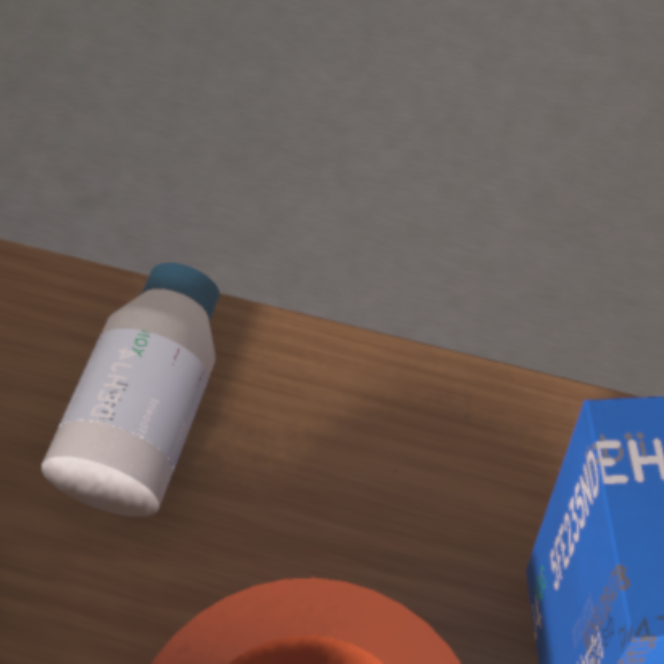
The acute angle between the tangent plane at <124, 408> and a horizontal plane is 12 deg.
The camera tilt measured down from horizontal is 58 deg.
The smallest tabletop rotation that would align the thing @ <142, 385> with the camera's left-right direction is 75 deg.
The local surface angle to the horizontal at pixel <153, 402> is 34 deg.
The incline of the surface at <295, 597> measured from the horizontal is 0 deg.
